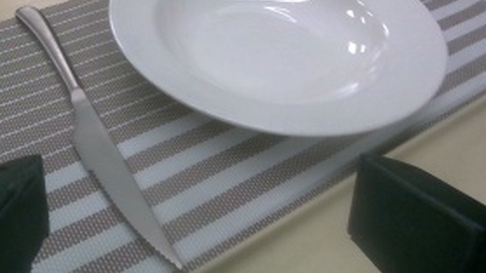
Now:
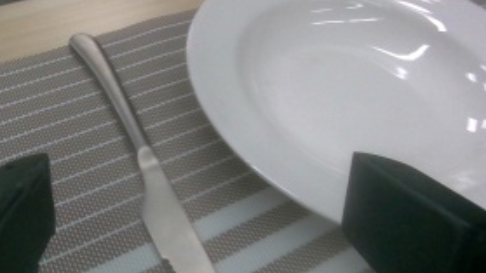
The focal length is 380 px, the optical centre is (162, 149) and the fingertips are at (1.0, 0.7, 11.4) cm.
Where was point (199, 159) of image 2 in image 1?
[126, 97]
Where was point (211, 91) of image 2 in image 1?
[133, 43]
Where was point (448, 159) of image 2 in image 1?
[335, 78]
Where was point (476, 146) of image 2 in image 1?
[357, 65]
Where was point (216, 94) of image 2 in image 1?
[138, 46]
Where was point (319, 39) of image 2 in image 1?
out of view
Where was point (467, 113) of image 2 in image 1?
[348, 41]
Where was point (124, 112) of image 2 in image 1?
[62, 65]
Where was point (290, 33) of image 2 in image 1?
out of view
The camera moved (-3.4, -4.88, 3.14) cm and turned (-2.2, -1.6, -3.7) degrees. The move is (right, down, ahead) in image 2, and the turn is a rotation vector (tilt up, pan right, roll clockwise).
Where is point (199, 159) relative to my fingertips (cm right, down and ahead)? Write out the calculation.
In image 1: (126, 97)
Lens distortion: small
Without the rotation = (126, 97) rotated by (2.2, 1.6, 3.7) degrees = (140, 80)
Disparity in y = 80 - 159 = -79 px
Pixels from centre = 80 - 149 = -69 px
Depth = (focal length * move down - pixels from centre * move ahead) / disparity = (380 * (-4.88) - (-69) * 3.14) / (-79) = (-1854.4 - (-216.66)) / (-79) = -1637.74 / (-79) = 20.7 cm
Right of the camera = (x - centre x) * depth / focal length = (199 - 162) * 20.7 / 380 = 2.0 cm
Down from the camera = (y - centre y) * depth / focal length = (159 - 149) * 20.7 / 380 = 0.5 cm
From the fingertips = (right, down, depth) - fingertips = (2.0, 0.5, 20.7) - (1.0, 0.7, 11.4) = (1.0, -0.2, 9.3) cm
Would closing now pinch that exact spot? no
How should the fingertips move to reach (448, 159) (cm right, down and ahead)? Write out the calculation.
In image 1: (335, 78)
Lens distortion: small
Without the rotation = (335, 78) rotated by (2.2, 1.6, 3.7) degrees = (354, 74)
Disparity in x = 354 - 448 = -94 px
Pixels from centre = 354 - 162 = 192 px
Depth = (focal length * move right - pixels from centre * move ahead) / disparity = (380 * (-3.4) - 192 * 3.14) / (-94) = (-1292 - 602.88) / (-94) = -1894.88 / (-94) = 20.2 cm
Right of the camera: about 15.4 cm
Down from the camera: about 0.5 cm
From the fingertips = (right, down, depth) - fingertips = (15.4, 0.5, 20.2) - (1.0, 0.7, 11.4) = (14.4, -0.2, 8.8) cm
Would closing now pinch that exact spot? no
